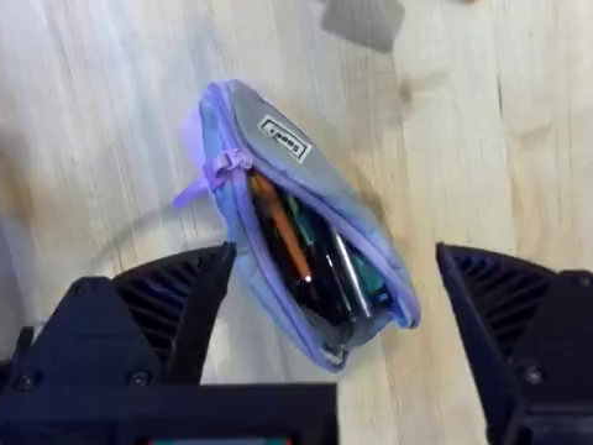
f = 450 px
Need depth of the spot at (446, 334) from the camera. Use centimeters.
Somewhere near 40.4cm.
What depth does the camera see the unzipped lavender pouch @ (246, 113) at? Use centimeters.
About 29.7cm.
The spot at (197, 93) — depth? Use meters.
Around 0.356m.
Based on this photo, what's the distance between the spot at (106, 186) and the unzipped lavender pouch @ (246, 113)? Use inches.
My estimate is 5.4in.
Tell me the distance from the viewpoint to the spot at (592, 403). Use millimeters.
Maybe 96mm.
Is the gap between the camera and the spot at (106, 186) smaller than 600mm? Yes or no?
yes
